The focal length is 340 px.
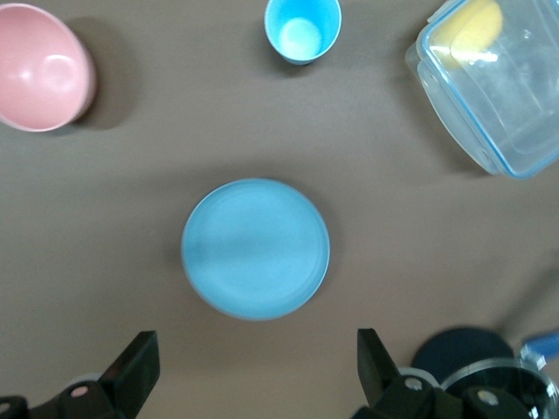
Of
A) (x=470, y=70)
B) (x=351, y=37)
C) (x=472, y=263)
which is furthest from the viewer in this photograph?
(x=472, y=263)

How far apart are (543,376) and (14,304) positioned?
0.742 metres

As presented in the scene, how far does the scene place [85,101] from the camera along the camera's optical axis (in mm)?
403

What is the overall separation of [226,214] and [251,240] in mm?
51

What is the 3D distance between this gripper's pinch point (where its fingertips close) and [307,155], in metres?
0.321

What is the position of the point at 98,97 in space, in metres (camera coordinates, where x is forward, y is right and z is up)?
(0.437, -0.239, 0.148)

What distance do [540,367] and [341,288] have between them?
0.270m

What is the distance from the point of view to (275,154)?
45.3 centimetres

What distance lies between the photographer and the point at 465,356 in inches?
17.60

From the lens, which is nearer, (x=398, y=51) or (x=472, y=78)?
(x=472, y=78)

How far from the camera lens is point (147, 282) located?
19.43 inches

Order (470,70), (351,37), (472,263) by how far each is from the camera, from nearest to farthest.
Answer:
(470,70)
(351,37)
(472,263)

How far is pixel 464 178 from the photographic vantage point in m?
0.455

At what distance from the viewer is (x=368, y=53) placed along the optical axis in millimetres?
422

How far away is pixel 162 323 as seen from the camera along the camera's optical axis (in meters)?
0.508

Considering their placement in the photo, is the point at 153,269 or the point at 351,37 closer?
the point at 351,37

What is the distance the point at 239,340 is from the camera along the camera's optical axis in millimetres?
513

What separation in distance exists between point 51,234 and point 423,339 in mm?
567

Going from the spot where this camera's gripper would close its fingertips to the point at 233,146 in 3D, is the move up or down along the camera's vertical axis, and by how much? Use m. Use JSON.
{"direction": "up", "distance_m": 0.146}

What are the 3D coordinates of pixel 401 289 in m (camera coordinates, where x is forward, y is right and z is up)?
(0.491, 0.175, -0.115)

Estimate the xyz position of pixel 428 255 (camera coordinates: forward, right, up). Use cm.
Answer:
(48.0, 20.9, -6.3)

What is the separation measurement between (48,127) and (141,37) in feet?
0.525

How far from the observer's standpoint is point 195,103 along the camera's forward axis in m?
0.439

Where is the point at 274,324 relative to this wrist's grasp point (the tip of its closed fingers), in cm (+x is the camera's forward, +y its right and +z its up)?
(34.3, 0.0, -11.1)

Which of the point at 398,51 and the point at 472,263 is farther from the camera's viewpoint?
the point at 472,263

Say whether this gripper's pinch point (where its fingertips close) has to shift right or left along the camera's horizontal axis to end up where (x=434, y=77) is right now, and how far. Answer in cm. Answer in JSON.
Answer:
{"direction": "right", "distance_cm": 17.7}

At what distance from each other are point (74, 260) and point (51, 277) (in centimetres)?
4.7
